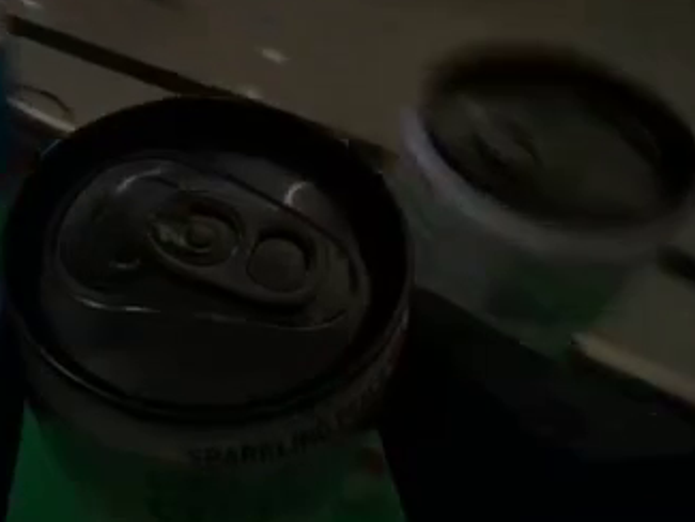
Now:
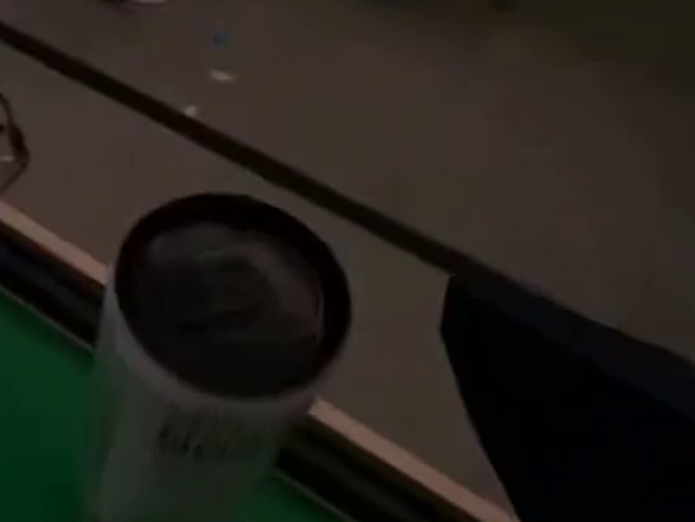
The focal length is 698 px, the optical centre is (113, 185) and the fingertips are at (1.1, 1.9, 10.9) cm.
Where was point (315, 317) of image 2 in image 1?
[647, 169]
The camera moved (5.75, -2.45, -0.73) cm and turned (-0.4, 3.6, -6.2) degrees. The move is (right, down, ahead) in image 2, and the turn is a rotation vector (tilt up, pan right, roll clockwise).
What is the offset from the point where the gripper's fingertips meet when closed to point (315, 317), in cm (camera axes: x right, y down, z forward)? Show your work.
Match in image 1: (647, 169)
Lens distortion: small
Corrected for the turn = (647, 169) rotated by (0.4, -3.6, 6.2) degrees = (580, 218)
Disparity in x = 580 - 315 = 265 px
Pixels from centre = 580 - 113 = 467 px
Depth = (focal length · move right - pixels from centre · move ahead) / disparity = (698 · 5.75 - 467 · (-0.73)) / 265 = (4013.5 - (-340.91)) / 265 = 4354.41 / 265 = 16.4 cm
Right of the camera = (x - centre x) · depth / focal length = (315 - 113) · 16.4 / 698 = 4.7 cm
Down from the camera = (y - centre y) · depth / focal length = (317 - 185) · 16.4 / 698 = 3.1 cm
From the fingertips = (right, down, depth) - fingertips = (4.7, 3.1, 16.4) - (1.1, 1.9, 10.9) = (3.6, 1.2, 5.5) cm
Between the fingers? no
